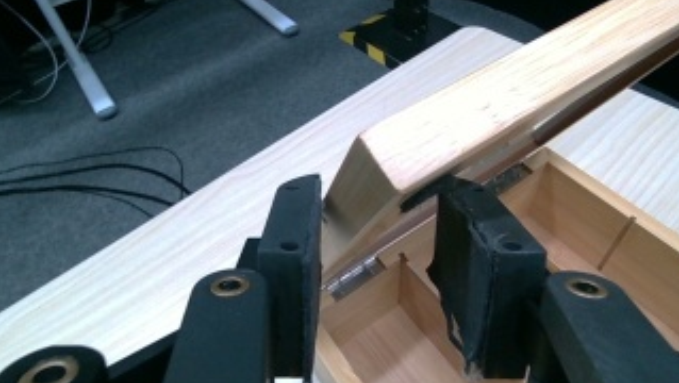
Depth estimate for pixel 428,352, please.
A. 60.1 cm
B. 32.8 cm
B. 32.8 cm
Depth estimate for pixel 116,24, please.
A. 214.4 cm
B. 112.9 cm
A. 214.4 cm
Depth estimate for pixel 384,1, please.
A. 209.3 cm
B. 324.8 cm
A. 209.3 cm
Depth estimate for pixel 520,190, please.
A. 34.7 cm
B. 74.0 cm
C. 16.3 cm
A. 34.7 cm
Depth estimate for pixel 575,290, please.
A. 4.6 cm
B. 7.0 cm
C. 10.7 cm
B. 7.0 cm
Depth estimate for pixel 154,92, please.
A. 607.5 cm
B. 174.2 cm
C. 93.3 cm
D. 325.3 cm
B. 174.2 cm
